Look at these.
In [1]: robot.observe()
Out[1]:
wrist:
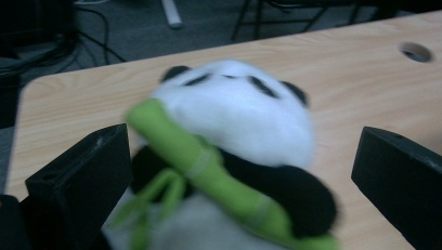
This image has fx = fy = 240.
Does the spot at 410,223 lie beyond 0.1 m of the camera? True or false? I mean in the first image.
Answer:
false
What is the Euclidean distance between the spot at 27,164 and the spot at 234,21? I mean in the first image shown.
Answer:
1.401 m
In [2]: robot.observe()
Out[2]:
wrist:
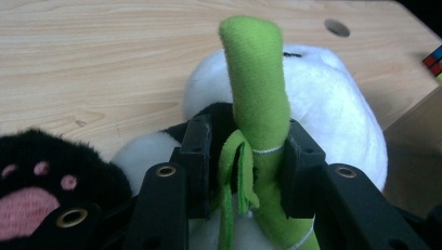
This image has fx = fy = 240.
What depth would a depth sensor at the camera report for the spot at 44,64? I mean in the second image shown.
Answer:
0.241 m
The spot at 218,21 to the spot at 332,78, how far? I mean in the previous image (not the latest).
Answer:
1.247 m
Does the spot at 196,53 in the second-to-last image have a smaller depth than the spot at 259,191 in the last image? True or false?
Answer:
false
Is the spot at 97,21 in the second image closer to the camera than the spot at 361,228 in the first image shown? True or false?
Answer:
false
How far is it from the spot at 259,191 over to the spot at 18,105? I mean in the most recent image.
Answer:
0.236 m
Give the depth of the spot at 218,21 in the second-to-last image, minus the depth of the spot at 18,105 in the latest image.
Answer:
1.214 m
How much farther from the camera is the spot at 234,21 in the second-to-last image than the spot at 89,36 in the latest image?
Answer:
1.157 m
